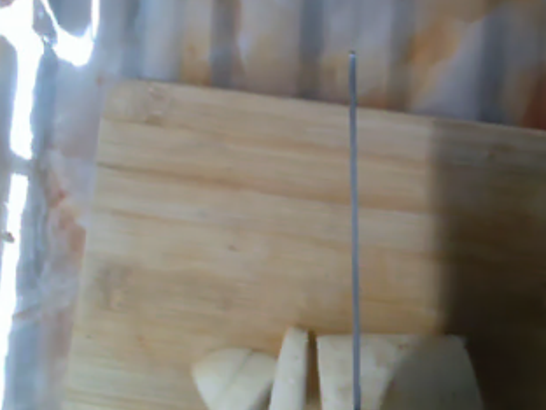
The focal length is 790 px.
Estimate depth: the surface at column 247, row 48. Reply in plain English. From the lens, the surface at column 247, row 48 is about 0.350 metres away.
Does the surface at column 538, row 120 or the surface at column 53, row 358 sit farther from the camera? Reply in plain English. Ranking the surface at column 538, row 120 and the surface at column 53, row 358 by depth, the farther comes out as the surface at column 53, row 358.
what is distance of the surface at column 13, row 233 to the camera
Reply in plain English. The distance between the camera and the surface at column 13, row 233 comes out to 0.374 metres.
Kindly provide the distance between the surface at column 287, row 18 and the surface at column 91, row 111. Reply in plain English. The real-world distance between the surface at column 287, row 18 and the surface at column 91, row 111 is approximately 0.097 metres.
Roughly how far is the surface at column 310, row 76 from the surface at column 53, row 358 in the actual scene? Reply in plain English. The direct distance between the surface at column 310, row 76 and the surface at column 53, row 358 works out to 0.170 metres.
